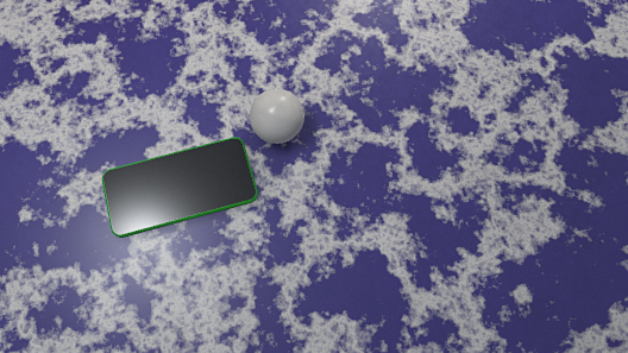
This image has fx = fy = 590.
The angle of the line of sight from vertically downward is 18°.
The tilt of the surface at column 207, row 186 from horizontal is 0°.
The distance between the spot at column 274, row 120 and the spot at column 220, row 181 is 8.4 centimetres.
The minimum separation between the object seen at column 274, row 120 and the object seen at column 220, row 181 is 1.7 centimetres.
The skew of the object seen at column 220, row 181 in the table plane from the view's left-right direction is 17°.
